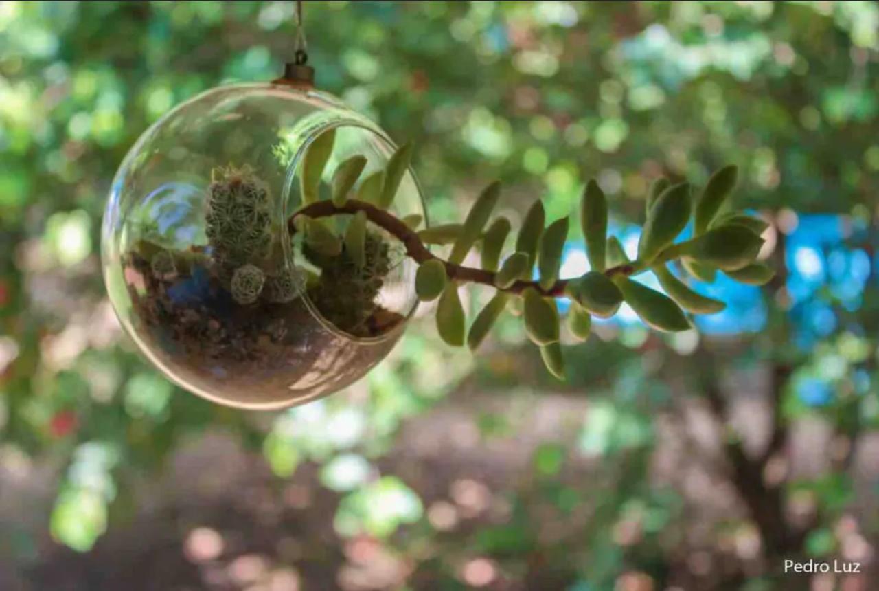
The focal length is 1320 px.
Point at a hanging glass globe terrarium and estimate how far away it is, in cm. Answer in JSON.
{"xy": [250, 251], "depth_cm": 47.0}
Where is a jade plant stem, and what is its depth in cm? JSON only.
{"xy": [456, 269], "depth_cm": 49.7}
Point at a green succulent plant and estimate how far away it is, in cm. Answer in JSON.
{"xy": [529, 251], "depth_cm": 49.7}
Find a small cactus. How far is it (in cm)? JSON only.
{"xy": [238, 218], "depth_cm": 47.1}
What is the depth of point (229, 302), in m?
0.474
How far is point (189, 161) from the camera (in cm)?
49.7
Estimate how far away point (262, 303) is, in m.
0.475
